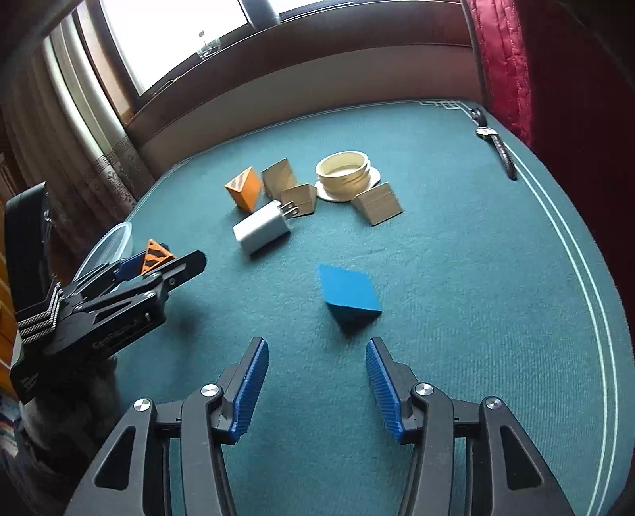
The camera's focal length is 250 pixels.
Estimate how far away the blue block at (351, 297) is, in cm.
14.6
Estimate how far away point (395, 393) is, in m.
0.076
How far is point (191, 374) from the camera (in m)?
0.151
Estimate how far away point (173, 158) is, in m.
0.628
